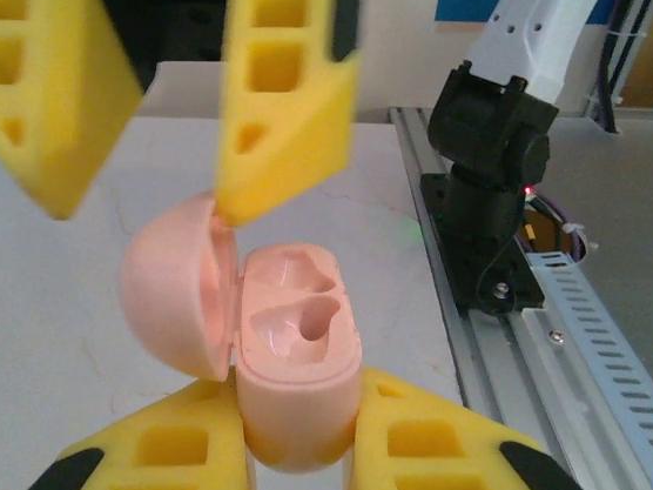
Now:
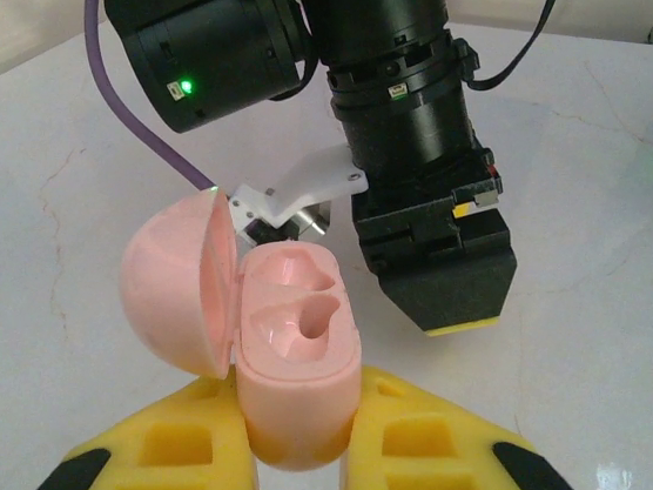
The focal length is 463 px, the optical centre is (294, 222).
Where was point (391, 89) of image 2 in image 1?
hidden
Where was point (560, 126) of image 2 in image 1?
[333, 206]
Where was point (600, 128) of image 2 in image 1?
[363, 203]
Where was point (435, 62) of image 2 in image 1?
moved
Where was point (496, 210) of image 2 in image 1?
hidden
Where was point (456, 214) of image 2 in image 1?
hidden
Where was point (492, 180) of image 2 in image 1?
moved
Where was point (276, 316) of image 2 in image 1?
moved
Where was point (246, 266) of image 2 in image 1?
moved
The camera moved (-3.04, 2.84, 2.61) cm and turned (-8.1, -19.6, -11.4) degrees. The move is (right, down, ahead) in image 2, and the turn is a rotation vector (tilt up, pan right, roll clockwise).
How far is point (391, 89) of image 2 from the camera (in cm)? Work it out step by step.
Same point in image 1: hidden, so can't triangulate
Depth by eye ≈ 18.7 cm
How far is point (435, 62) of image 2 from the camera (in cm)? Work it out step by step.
Same point in image 1: it moved, so can't triangulate
Depth by eye ≈ 18.5 cm
